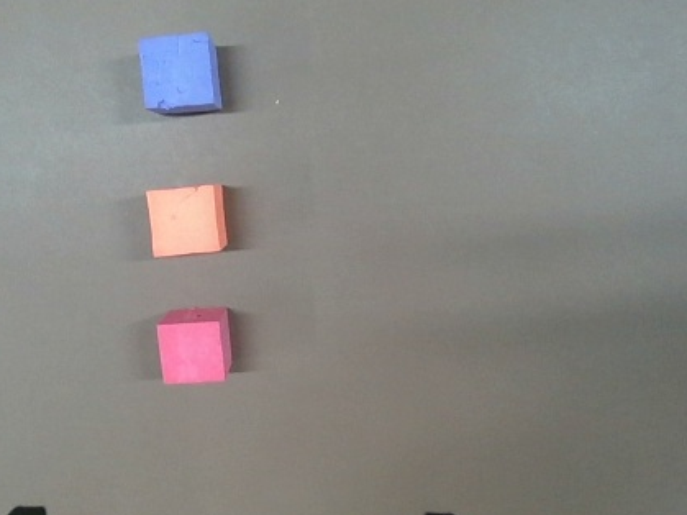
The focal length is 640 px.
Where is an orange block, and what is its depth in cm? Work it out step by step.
Location: (189, 223)
Endpoints: (150, 224), (224, 217)
Apparent size = √((224 − 150)² + (224 − 217)²) = 74 px
Actual size ≈ 6.7 cm
Depth = focal length × actual size ÷ apparent size = 640 × 6.7 ÷ 74 = 57.9 cm
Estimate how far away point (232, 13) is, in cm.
58.7
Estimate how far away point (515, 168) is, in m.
0.607
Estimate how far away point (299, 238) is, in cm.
63.1
